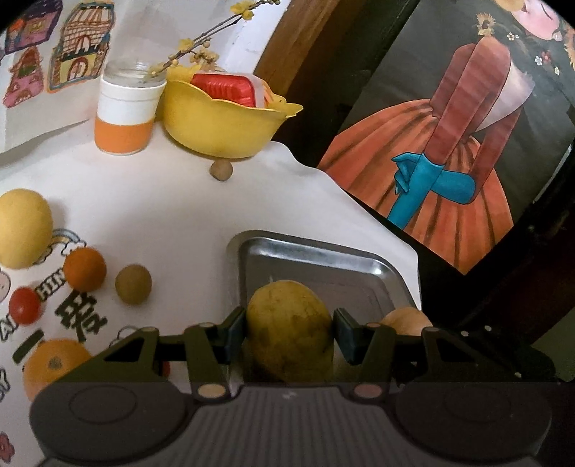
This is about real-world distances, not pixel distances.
how far between the spot at (157, 258) and the spot at (406, 153)
Tell me briefly. About 63.2 cm, straight-line.
Which is closer to where the photo was taken from, the spot at (213, 154) or the spot at (406, 153)? Answer in a sentence. The spot at (213, 154) is closer to the camera.
From the spot at (154, 280), how far is the spot at (371, 198)? Answer in a sentence. The distance is about 64.0 cm.
Would you say the spot at (371, 198) or the spot at (172, 149) is farther from the camera? Tell me briefly. The spot at (371, 198), by depth.
Looking at this photo, what's the depth of the spot at (157, 258)? Tell me briefly. Estimated at 19.9 cm.
Does the spot at (380, 280) or the spot at (154, 280) sit farther from the camera? Tell me briefly. Probably the spot at (380, 280).
I want to know how far the spot at (213, 154) is from the spot at (380, 280). Answer in a sentence. My estimate is 26.5 cm.
